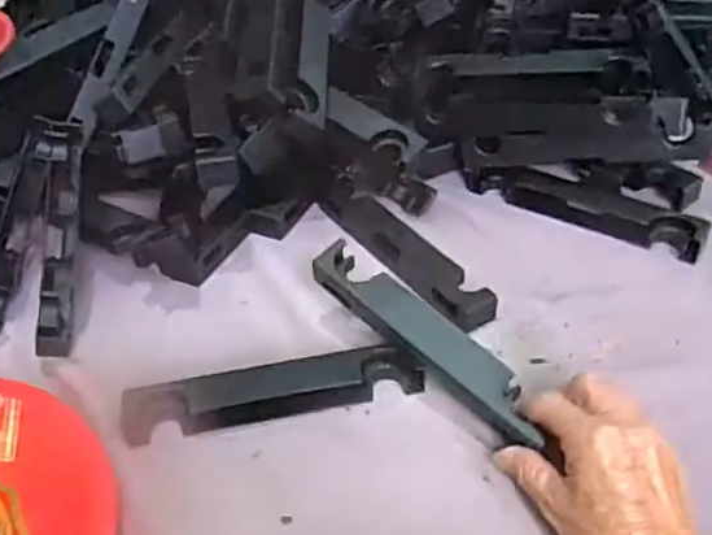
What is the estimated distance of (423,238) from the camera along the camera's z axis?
0.637 meters

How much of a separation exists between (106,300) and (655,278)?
42.9 cm

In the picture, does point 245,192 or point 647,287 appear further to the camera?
point 245,192

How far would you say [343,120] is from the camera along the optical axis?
2.157 feet

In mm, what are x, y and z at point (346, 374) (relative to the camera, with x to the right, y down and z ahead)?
(-6, 72, 518)

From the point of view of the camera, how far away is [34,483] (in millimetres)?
476

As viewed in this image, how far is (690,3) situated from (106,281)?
54.9 cm

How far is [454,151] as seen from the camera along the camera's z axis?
701 mm

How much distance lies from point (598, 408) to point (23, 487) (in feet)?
1.147

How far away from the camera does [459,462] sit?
47.8cm

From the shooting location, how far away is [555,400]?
442 mm

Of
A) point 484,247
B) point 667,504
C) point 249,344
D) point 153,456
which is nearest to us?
point 667,504

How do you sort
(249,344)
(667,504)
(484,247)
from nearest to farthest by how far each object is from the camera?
(667,504) → (249,344) → (484,247)

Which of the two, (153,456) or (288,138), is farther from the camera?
(288,138)

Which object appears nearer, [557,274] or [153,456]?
[153,456]

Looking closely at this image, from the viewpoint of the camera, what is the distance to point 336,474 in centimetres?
47.6

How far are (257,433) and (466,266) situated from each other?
21.6 cm

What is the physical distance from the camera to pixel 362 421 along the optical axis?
19.97 inches

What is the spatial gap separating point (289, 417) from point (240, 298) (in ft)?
0.411

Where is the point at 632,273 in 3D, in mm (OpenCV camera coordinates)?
(214, 5, 603)

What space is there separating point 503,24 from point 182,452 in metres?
0.467

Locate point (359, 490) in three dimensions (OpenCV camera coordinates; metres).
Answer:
(0.002, 0.134, 0.467)

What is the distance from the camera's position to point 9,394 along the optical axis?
20.00 inches
